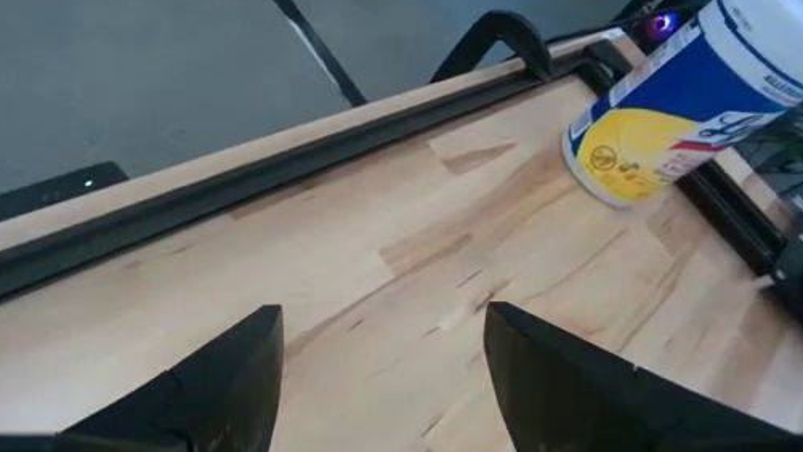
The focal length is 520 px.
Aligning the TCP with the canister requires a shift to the right.
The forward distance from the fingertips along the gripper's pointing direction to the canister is 0.331 metres.
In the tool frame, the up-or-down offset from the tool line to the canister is 0.021 metres up.
